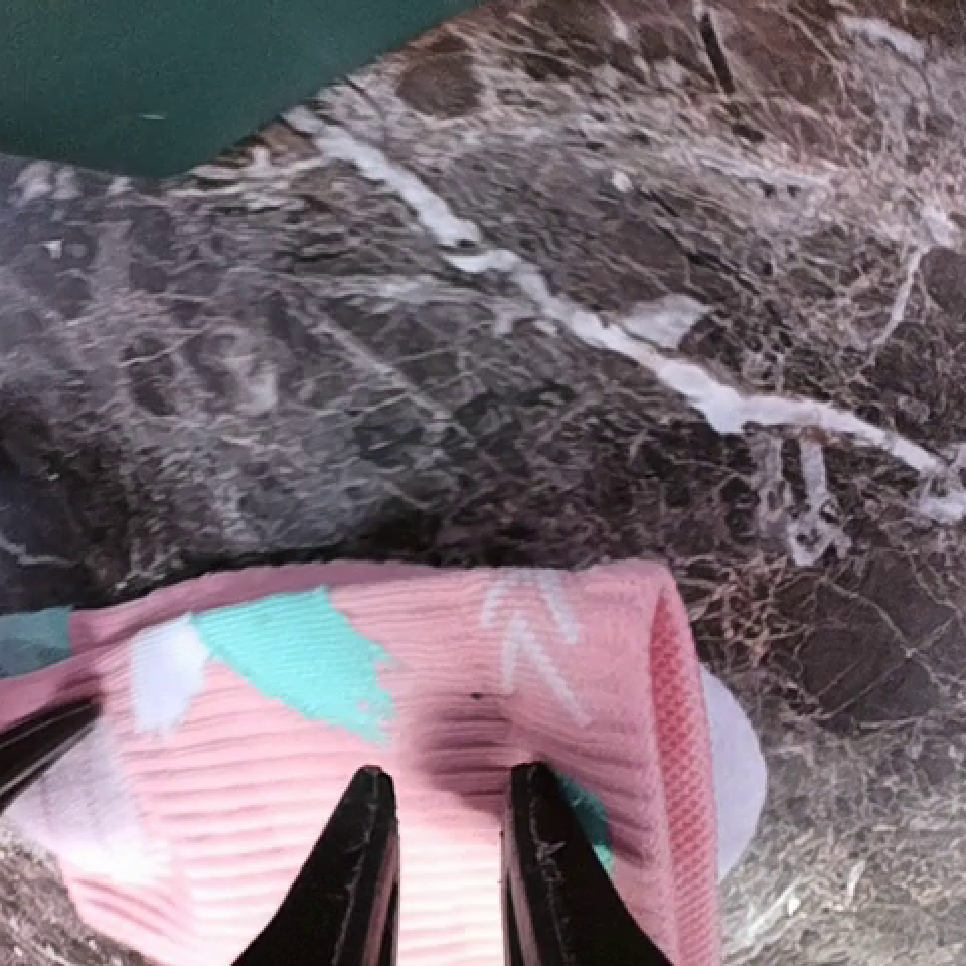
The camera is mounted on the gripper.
Q1. What's the approach-axis offset to the pink sock from the fingertips? Use centimetres. Answer in a sentence.
A1. That'd be 2.9 cm.

Q2. If the gripper moves 1.7 cm in the direction it points, is it still short of the green divided tray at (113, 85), or not? (yes/no)
A2. yes

Q3. Find the left/right offset of the pink sock relative to the tips of the gripper. Use centimetres. Tell me briefly.
A3. About 3.7 cm to the left.

